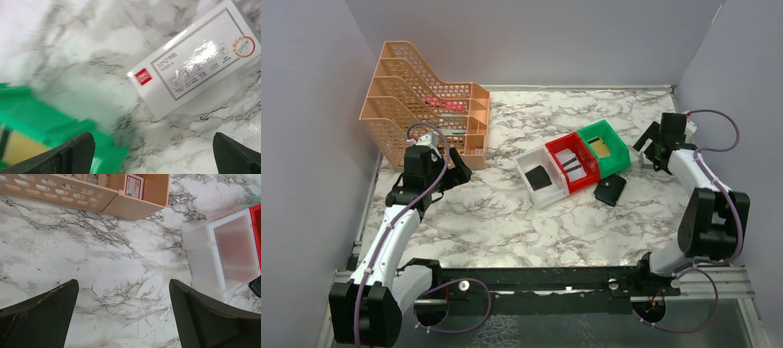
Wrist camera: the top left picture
length estimate for the white box located at (199, 54): 114 millimeters
width of the white box located at (199, 54): 54 millimeters
